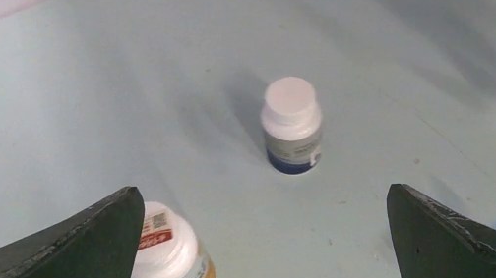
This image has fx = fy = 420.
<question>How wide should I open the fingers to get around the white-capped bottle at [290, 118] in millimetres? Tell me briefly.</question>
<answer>46 millimetres</answer>
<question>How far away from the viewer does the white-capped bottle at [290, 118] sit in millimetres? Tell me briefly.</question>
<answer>Roughly 324 millimetres.</answer>
